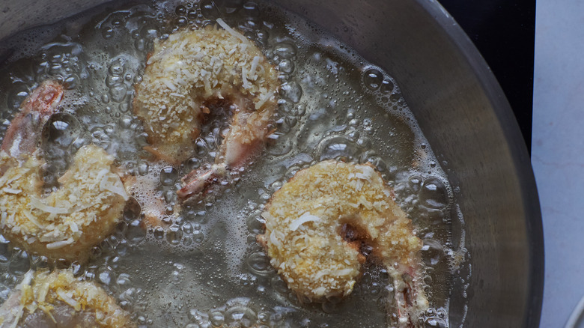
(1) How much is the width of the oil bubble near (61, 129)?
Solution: 14 millimetres
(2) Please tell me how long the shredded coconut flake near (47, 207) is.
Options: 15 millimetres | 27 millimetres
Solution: 15 millimetres
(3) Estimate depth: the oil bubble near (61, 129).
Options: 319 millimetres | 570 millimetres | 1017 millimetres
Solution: 319 millimetres
